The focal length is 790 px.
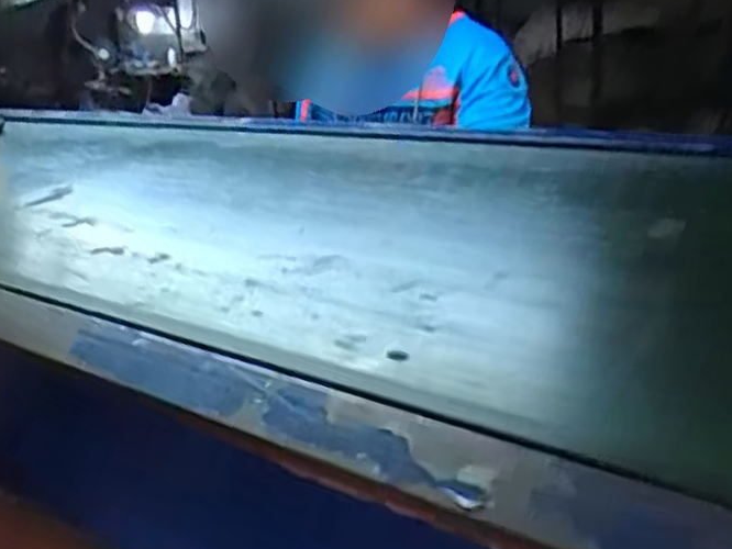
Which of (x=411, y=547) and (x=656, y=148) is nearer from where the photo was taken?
(x=411, y=547)

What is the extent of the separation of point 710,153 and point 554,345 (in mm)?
179

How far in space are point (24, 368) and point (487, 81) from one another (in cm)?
109.6

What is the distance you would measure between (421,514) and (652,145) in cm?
44.7

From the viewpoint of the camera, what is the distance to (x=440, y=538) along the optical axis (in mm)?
196

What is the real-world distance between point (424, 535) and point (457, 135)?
50.6cm

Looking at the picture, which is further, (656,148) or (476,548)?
(656,148)

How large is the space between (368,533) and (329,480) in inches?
0.68

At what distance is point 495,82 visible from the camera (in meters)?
1.28

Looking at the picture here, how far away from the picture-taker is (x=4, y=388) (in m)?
0.29

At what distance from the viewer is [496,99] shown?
130.2 centimetres

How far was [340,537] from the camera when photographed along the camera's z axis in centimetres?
21.7

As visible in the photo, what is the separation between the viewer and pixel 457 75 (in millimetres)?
1290

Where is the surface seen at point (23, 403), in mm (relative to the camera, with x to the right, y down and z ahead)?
(-128, 48, 284)

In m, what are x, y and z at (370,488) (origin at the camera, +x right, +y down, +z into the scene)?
(0.001, 0.056, 0.207)

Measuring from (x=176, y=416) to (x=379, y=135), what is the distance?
497mm

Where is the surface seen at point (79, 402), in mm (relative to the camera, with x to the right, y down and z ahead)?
(-103, 46, 273)

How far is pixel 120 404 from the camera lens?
264mm

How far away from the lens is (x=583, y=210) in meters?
0.52

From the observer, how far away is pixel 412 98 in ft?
4.29
